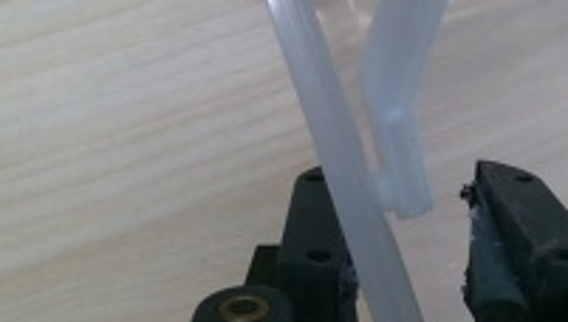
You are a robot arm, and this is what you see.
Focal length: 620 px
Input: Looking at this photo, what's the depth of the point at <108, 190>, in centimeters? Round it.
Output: 18 centimeters
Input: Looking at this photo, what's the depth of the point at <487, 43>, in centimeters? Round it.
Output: 17 centimeters
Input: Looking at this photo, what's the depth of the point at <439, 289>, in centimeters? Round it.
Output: 16 centimeters
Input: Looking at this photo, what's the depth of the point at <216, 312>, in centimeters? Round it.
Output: 7 centimeters
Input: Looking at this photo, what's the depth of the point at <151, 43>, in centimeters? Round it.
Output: 19 centimeters
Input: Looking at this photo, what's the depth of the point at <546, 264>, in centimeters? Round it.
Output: 7 centimeters
